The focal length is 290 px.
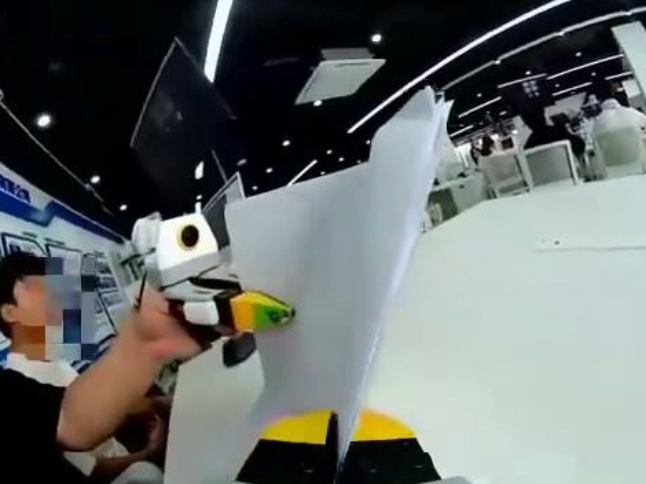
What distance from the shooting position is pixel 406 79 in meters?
4.223

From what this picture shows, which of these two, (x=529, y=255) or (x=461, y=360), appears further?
(x=529, y=255)

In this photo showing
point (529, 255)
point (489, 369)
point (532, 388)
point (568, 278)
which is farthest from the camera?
point (529, 255)

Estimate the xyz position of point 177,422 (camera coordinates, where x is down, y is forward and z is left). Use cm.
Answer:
(23.8, 30.2, 20.4)

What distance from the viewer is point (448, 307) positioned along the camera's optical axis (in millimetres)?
335

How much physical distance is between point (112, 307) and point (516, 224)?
13.266ft

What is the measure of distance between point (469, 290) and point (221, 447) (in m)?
0.358

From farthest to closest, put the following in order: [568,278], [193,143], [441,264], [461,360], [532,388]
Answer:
1. [193,143]
2. [441,264]
3. [568,278]
4. [461,360]
5. [532,388]

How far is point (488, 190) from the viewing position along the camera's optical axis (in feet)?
10.492

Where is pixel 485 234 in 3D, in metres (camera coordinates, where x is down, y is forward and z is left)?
(-0.027, 0.585, -0.368)

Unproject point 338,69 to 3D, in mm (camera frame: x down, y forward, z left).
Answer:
(-2009, 2919, -154)

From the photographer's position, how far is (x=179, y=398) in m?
0.387

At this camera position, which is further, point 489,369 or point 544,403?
point 489,369

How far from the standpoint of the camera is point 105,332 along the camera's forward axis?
7.816 ft

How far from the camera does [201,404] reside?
1.100ft

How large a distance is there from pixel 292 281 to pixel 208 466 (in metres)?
0.200

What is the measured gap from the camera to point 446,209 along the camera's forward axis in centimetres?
367.2

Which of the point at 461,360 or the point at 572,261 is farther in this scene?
the point at 572,261

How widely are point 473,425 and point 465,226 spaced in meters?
0.698

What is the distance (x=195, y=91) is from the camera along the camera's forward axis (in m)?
0.688

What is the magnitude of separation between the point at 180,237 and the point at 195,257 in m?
0.027

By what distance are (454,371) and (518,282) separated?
0.578 ft

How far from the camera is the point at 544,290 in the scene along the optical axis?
254 mm
